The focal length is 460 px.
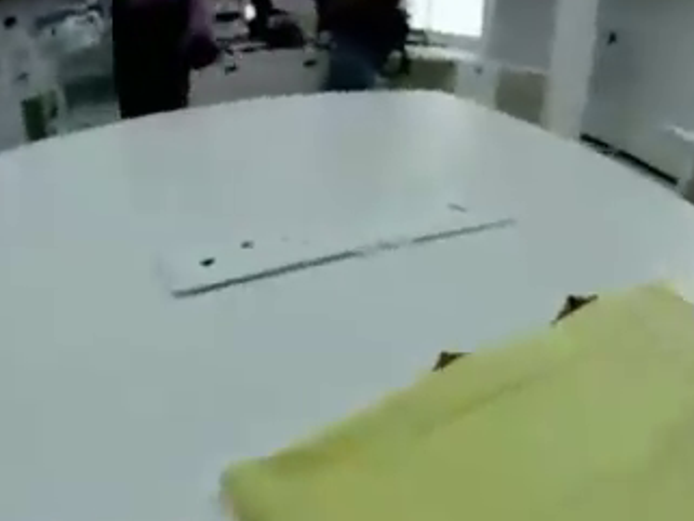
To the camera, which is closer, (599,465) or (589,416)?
(599,465)

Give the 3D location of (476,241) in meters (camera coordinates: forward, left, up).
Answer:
(0.360, -0.104, 0.018)

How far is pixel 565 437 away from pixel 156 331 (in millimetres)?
221

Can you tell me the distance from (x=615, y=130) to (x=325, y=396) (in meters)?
5.164

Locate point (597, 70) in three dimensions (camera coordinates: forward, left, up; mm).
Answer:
(4161, -2742, 2162)

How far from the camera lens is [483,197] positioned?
0.445 metres

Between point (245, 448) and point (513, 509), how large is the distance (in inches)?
4.51

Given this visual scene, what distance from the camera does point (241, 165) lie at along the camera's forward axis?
48.3 cm

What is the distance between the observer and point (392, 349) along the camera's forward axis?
24.1cm

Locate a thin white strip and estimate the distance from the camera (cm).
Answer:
(336, 245), 33.5 cm

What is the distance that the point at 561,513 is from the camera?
0.151 metres

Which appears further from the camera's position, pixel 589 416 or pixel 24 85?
pixel 24 85

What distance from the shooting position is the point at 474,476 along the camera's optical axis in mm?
167

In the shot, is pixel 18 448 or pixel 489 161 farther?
pixel 489 161

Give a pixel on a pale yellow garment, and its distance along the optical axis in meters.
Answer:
(591, 463), 0.173 meters

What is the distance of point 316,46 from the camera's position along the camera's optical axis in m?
2.244

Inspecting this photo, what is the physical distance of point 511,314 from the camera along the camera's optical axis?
10.91 inches

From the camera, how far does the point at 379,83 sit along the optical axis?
6.817 ft

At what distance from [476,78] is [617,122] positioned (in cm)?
248.1
